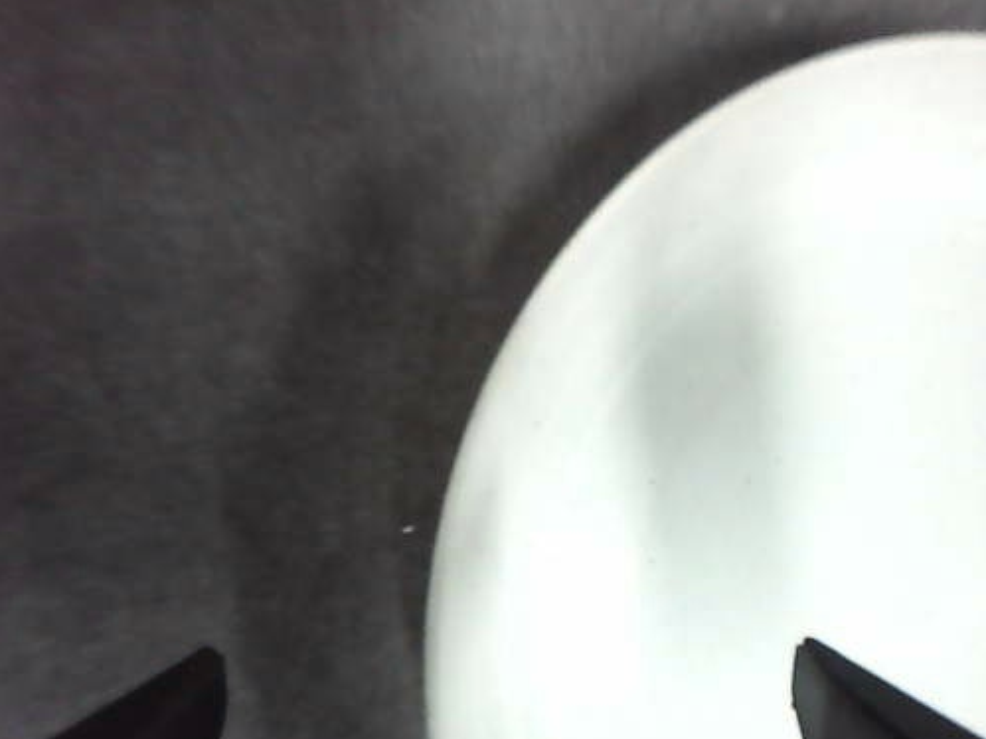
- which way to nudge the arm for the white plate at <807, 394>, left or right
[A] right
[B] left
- A
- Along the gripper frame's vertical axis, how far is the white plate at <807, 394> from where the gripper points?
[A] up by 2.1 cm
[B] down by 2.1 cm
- A
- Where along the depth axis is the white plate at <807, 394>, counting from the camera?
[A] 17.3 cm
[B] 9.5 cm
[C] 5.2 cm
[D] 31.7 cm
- A
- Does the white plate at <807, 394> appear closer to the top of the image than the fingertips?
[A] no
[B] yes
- B
